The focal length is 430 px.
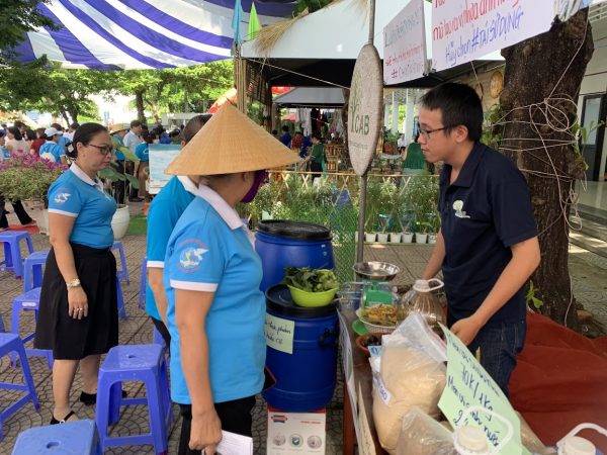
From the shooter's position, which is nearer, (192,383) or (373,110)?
(192,383)

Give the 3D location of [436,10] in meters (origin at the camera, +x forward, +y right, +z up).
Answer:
(2.12, 0.65, 1.06)

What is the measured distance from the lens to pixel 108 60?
9.24m

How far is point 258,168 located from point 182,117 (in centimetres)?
2878

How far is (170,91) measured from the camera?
3422 centimetres

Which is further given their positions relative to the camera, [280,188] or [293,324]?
[280,188]

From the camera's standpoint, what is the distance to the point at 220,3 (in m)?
8.60

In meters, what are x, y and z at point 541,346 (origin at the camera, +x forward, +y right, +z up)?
(2.83, 1.56, -0.78)

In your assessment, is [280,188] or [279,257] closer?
[279,257]

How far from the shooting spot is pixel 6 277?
205 inches

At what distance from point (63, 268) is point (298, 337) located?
135cm

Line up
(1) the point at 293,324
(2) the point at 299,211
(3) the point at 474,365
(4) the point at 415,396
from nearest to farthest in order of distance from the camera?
(3) the point at 474,365 → (4) the point at 415,396 → (1) the point at 293,324 → (2) the point at 299,211

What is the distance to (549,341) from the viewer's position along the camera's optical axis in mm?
2973

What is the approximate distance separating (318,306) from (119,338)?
2373mm

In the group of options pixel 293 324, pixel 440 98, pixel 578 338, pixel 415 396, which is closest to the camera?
pixel 415 396

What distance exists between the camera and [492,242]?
65.6 inches

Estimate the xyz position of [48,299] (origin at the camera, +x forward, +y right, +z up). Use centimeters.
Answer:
(246, -145, -41)

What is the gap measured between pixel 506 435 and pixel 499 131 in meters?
2.83

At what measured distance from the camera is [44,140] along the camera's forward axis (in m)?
10.1

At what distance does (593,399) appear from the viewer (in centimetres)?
246

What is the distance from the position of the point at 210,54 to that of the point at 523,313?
382 inches

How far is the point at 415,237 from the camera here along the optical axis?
6.72 meters

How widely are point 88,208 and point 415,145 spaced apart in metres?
8.03
